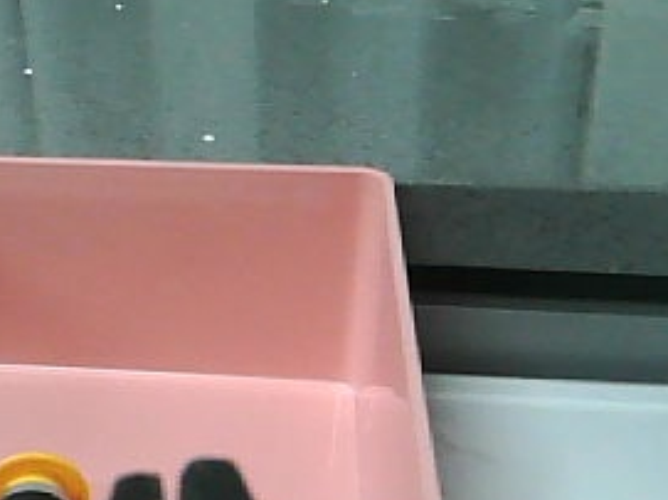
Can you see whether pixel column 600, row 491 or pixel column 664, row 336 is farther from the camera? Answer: pixel column 664, row 336
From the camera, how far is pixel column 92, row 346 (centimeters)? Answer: around 53.8 cm
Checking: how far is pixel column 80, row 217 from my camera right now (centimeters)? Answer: around 51.4 cm
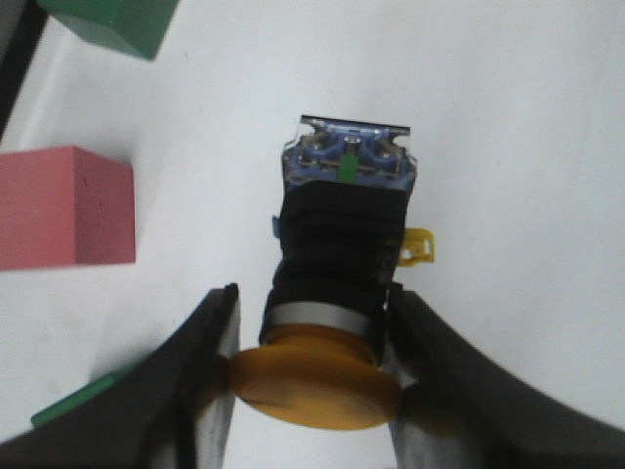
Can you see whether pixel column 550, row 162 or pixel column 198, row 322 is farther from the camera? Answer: pixel column 550, row 162
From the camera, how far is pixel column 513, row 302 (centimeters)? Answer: around 25.7 cm
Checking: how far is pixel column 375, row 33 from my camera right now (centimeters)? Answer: around 28.1 cm
